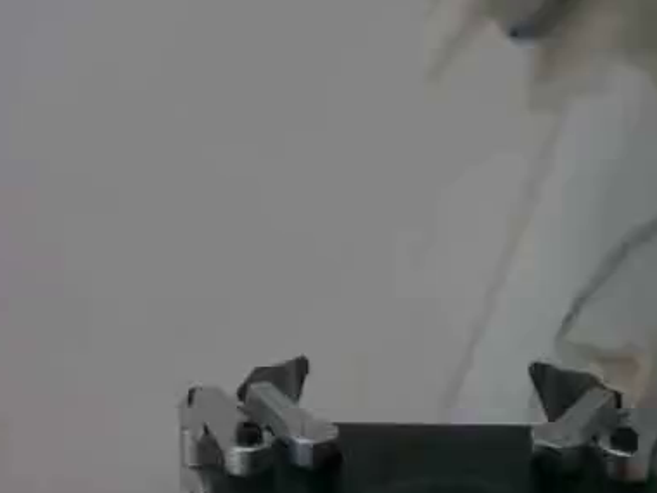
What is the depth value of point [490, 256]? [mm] 623 mm
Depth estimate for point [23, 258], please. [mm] 654 mm
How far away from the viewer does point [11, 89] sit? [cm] 62.2 cm
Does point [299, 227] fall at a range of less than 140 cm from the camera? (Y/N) Y
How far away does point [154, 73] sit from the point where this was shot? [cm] 61.1 cm
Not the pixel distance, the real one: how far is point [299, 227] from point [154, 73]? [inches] 8.6 in
